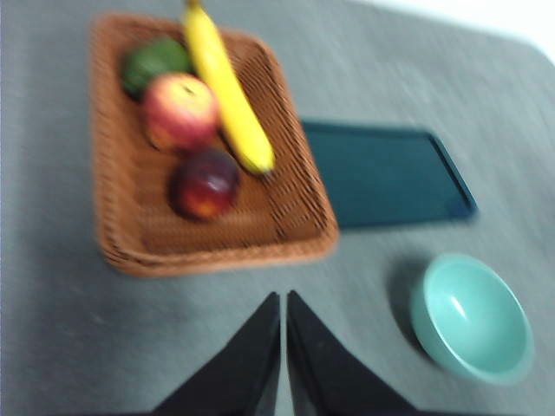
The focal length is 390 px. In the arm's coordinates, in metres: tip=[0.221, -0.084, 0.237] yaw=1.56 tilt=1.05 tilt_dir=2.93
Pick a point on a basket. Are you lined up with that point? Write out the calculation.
Basket: at (117, 252)
Spot straight below the gripper: below the image
Error right in the image ≈ -0.070 m
Error up in the image ≈ 0.091 m
Image right, in the arm's axes = (cos(yaw), sin(yaw)) = (cos(1.56), sin(1.56)) = (0.011, 1.000)
Image up, in the arm's axes = (-sin(yaw), cos(yaw)) = (-1.000, 0.011)
Move = error right × image right + error up × image up = -0.070 × (0.011, 1.000) + 0.091 × (-1.000, 0.011) = (-0.092, -0.069) m
Goal = tip + move = (0.221, -0.084) + (-0.092, -0.069) = (0.129, -0.153) m
Distance to move = √((-0.092)² + (-0.069)²) = 0.115 m
Lined up (within 0.02 m)? 0.115 ≥ 0.02, so no
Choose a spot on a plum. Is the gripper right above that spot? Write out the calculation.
Plum: at (205, 185)
Spot straight below the gripper: below the image
Error right in the image ≈ -0.019 m
Error up in the image ≈ 0.163 m
Image right, in the arm's axes = (cos(yaw), sin(yaw)) = (cos(1.56), sin(1.56)) = (0.011, 1.000)
Image up, in the arm's axes = (-sin(yaw), cos(yaw)) = (-1.000, 0.011)
Move = error right × image right + error up × image up = -0.019 × (0.011, 1.000) + 0.163 × (-1.000, 0.011) = (-0.163, -0.017) m
Goal = tip + move = (0.221, -0.084) + (-0.163, -0.017) = (0.058, -0.101) m
Distance to move = √((-0.163)² + (-0.017)²) = 0.164 m
Lined up (within 0.02 m)? 0.164 ≥ 0.02, so no
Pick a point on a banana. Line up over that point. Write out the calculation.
Banana: at (226, 91)
Spot straight below the gripper: below the image
Error right in the image ≈ -0.012 m
Error up in the image ≈ 0.294 m
Image right, in the arm's axes = (cos(yaw), sin(yaw)) = (cos(1.56), sin(1.56)) = (0.011, 1.000)
Image up, in the arm's axes = (-sin(yaw), cos(yaw)) = (-1.000, 0.011)
Move = error right × image right + error up × image up = -0.012 × (0.011, 1.000) + 0.294 × (-1.000, 0.011) = (-0.294, -0.009) m
Goal = tip + move = (0.221, -0.084) + (-0.294, -0.009) = (-0.073, -0.093) m
Distance to move = √((-0.294)² + (-0.009)²) = 0.294 m
Lined up before moving (within 0.02 m)? 0.294 ≥ 0.02, so no
